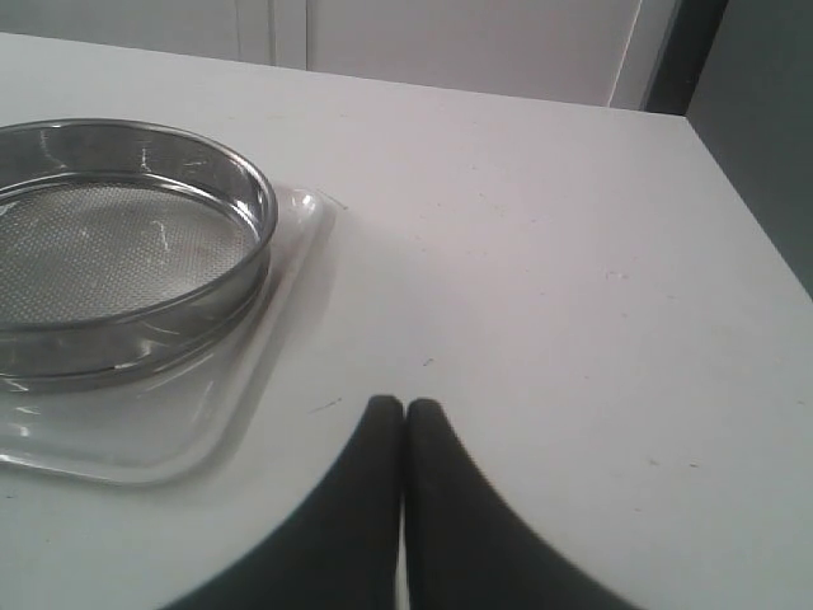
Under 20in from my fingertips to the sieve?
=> yes
